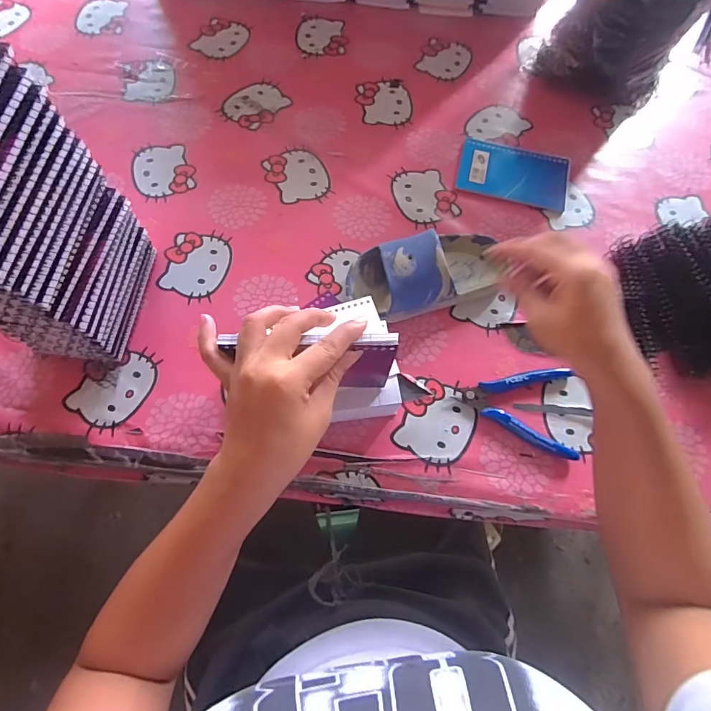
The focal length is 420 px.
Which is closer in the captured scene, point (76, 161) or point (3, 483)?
point (76, 161)

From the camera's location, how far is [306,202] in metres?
0.496

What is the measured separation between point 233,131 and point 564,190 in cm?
42.1

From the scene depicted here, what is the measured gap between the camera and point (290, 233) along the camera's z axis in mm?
482

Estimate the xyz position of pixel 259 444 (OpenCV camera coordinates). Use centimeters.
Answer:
(-6.0, 5.4, 26.0)

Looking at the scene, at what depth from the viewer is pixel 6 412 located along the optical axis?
0.390 m

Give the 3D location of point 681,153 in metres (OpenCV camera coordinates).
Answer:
(0.420, -0.264, 0.555)

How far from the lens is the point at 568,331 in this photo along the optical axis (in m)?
0.313

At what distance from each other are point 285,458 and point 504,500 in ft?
0.755

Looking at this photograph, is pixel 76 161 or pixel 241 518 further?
pixel 76 161

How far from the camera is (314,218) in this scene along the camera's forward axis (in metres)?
0.489

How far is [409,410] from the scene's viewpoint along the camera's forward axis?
421mm

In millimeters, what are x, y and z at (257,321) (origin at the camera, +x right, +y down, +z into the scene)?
(-69, -25, 292)

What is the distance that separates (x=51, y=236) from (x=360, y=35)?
20.82 inches

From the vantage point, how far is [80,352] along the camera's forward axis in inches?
13.82

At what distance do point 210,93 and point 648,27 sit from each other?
1.742 feet

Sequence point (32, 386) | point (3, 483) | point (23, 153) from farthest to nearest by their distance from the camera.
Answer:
point (3, 483), point (32, 386), point (23, 153)

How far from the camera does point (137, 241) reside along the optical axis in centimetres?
41.1

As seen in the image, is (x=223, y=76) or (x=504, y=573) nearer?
(x=223, y=76)

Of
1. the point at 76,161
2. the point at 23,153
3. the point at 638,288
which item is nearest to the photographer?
the point at 23,153

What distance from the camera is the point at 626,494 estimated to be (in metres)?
0.323

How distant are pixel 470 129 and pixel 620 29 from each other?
7.32 inches

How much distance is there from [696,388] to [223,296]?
0.492 metres
